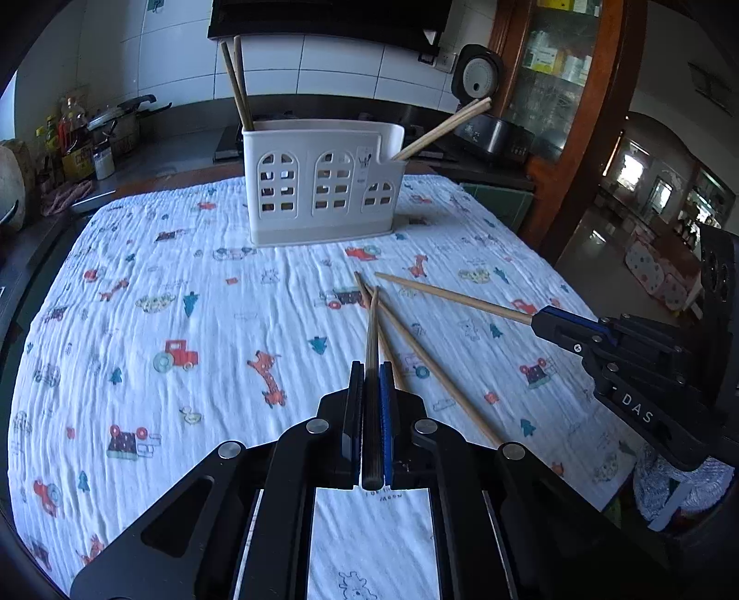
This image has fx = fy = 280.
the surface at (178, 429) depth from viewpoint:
15.9 cm
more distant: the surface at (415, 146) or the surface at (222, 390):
the surface at (415, 146)
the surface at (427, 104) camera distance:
107.5 cm
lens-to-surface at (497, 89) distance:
94.2 cm
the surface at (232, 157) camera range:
58.5 cm
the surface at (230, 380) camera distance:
19.9 cm
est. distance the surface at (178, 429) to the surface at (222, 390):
5.0 cm
